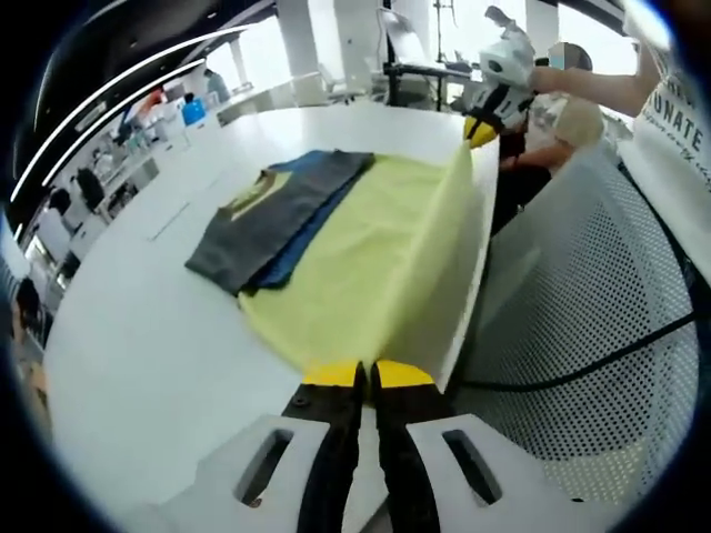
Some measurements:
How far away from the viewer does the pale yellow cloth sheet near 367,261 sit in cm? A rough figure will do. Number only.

26

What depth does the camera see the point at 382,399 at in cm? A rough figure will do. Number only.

8

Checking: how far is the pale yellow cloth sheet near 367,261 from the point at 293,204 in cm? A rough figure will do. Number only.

15

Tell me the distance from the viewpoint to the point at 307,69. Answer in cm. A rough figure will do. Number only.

292

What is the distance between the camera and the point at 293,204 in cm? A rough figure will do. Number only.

33

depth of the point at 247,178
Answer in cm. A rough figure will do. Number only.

43

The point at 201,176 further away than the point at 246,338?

Yes.

